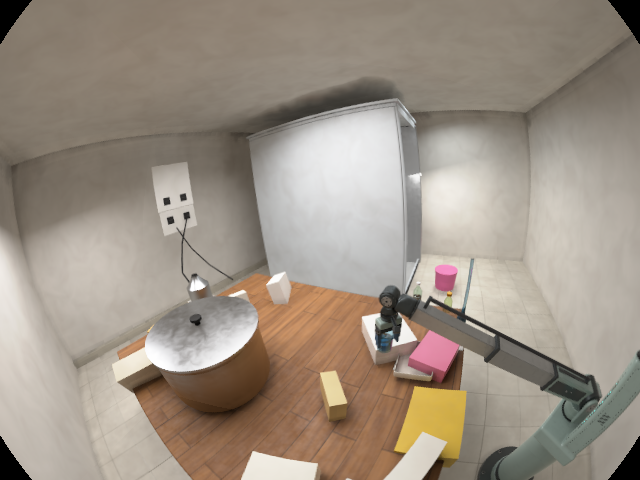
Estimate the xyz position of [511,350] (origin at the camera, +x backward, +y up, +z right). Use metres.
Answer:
(-0.518, -0.385, 0.667)

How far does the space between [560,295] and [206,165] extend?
5.975 metres

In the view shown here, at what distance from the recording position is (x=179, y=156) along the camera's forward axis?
315.5 cm

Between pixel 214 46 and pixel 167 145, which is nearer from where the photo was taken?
pixel 214 46

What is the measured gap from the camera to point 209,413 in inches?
33.16

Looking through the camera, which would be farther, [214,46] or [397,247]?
[397,247]

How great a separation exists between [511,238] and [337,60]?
4413mm

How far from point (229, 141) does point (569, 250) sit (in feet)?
19.366

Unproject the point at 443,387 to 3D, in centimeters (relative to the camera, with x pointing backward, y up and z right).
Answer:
(-87.3, -76.4, 64.0)

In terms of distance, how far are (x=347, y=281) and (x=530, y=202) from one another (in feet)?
12.833

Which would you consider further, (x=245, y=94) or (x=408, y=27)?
(x=245, y=94)

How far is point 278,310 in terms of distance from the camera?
1.822 m

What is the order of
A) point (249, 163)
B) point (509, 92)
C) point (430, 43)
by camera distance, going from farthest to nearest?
point (249, 163), point (509, 92), point (430, 43)

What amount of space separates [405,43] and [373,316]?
2230 mm

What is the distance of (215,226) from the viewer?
395.7 centimetres

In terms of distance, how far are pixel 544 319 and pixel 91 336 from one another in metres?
6.391

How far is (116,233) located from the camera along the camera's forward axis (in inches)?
93.11

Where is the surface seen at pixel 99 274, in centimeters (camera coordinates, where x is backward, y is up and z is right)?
(-212.3, -49.8, -318.0)

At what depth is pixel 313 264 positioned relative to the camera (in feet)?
11.671

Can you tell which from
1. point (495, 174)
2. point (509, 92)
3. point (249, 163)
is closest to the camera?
point (509, 92)

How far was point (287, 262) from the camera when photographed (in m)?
3.857

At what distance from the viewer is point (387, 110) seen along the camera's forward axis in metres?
2.262

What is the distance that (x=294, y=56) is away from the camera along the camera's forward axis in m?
1.554
